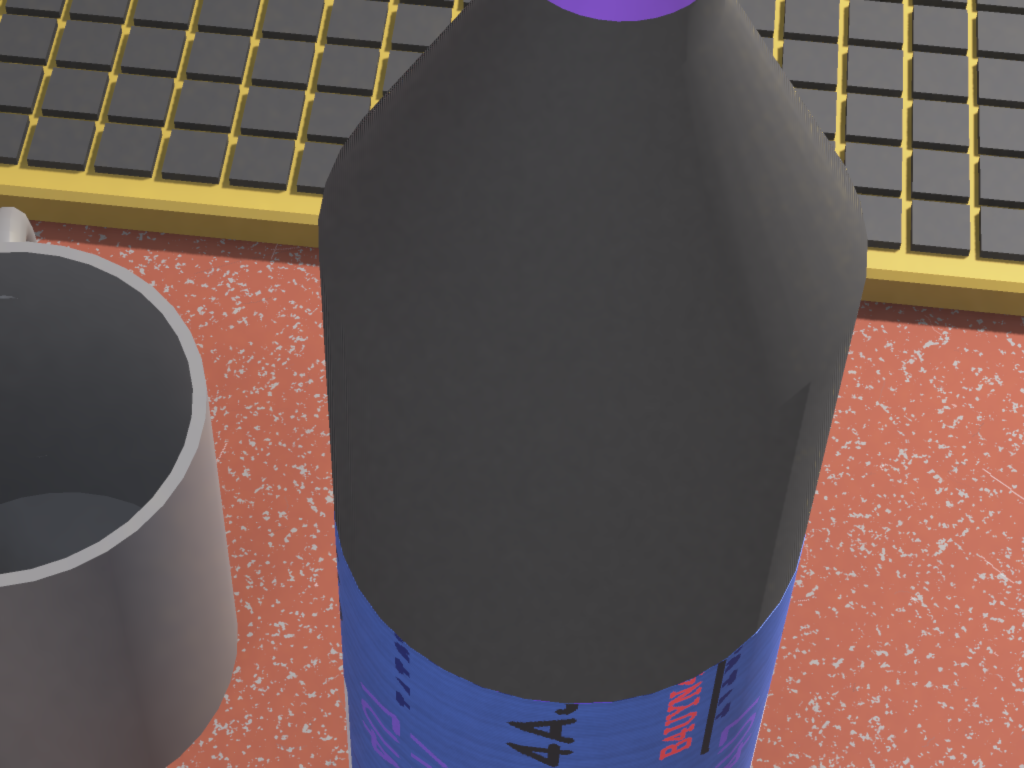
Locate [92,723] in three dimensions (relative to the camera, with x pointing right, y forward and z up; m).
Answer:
(-0.095, 0.549, -0.077)

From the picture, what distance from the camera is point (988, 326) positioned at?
67.0 centimetres

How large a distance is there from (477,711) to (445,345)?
0.320 feet

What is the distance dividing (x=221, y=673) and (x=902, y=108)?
10.20 inches

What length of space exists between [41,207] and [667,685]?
0.314 meters

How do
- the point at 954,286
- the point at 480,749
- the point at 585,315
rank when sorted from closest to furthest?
the point at 585,315
the point at 480,749
the point at 954,286

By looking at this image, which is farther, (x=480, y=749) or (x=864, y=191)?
(x=864, y=191)

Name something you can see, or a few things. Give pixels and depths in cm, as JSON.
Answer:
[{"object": "mug", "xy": [71, 477], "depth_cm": 62.0}]

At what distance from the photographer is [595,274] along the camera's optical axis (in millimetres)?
348

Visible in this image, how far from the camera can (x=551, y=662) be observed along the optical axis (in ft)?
1.353

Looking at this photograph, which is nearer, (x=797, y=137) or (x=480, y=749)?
(x=797, y=137)

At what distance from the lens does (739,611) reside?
418 millimetres

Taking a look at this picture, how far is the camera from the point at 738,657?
0.434 m

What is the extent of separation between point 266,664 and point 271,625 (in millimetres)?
11

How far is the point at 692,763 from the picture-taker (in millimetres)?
459

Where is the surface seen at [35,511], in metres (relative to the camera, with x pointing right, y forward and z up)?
(-0.123, 0.622, -0.033)

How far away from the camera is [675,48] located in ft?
1.094

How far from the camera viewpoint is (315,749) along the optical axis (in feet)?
1.932
